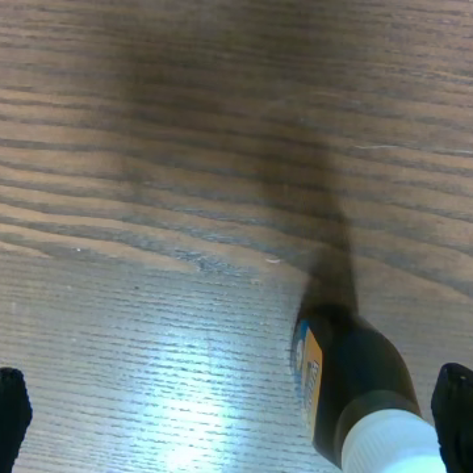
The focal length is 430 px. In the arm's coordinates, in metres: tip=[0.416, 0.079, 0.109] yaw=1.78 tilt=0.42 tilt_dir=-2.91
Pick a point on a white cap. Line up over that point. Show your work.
White cap: pixel (390, 446)
Where the gripper would land: (221, 295)
Error right in the image ≈ 0.044 m
Error up in the image ≈ -0.021 m
Image right, in the arm's axes = (cos(yaw), sin(yaw)) = (cos(1.78), sin(1.78)) = (-0.208, 0.978)
Image up, in the arm's axes = (-sin(yaw), cos(yaw)) = (-0.978, -0.208)
Move = error right * image right + error up * image up = 0.044 * (-0.208, 0.978) + (-0.021) * (-0.978, -0.208) = (0.011, 0.047) m
New position = tip + move = (0.416, 0.079) + (0.011, 0.047) = (0.427, 0.126) m
Distance to move = sqrt(0.011^2 + 0.047^2) = 0.048 m
Lined up already (within 0.02 m)? 0.048 >= 0.02, so no
